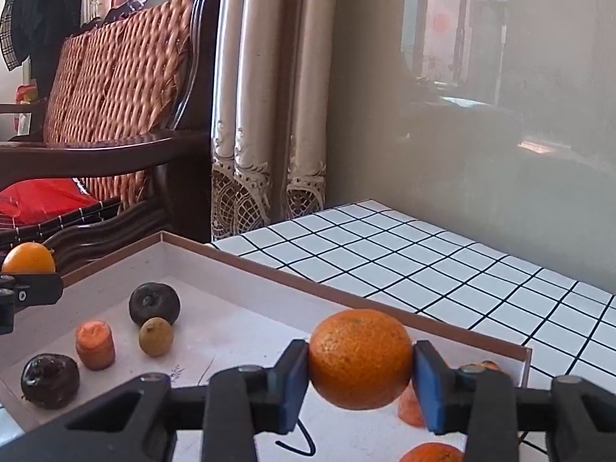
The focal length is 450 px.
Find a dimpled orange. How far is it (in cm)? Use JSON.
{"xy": [360, 352], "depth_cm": 12.7}
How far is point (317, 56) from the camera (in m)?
0.611
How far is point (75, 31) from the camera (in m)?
1.575
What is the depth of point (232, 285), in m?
0.360
